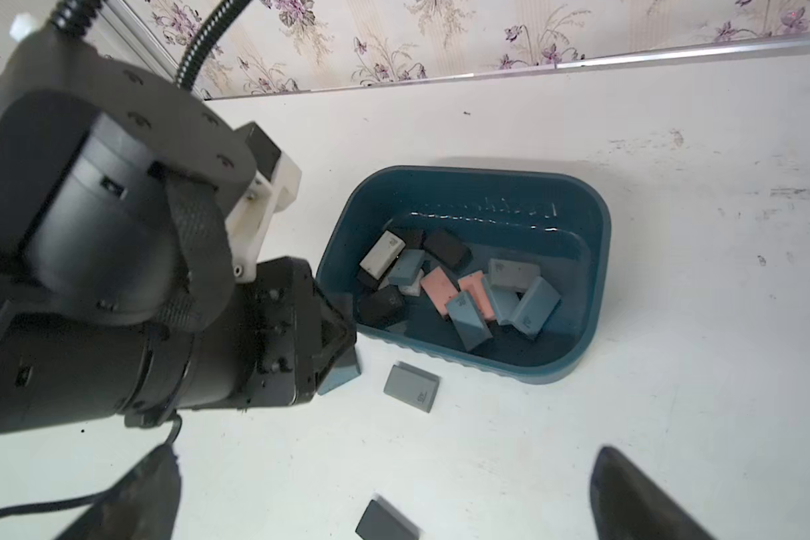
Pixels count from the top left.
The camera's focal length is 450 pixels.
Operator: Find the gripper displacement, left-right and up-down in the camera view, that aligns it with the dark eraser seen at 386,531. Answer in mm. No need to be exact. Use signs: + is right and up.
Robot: 7, -268
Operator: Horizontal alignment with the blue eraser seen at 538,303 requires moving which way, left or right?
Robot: right
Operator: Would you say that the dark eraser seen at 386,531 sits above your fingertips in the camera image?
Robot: no
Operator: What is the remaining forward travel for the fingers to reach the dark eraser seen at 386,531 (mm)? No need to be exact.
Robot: 145
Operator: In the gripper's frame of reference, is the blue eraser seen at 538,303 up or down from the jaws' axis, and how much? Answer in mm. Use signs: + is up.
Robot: -142
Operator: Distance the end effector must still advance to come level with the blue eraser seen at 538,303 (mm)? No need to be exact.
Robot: 246
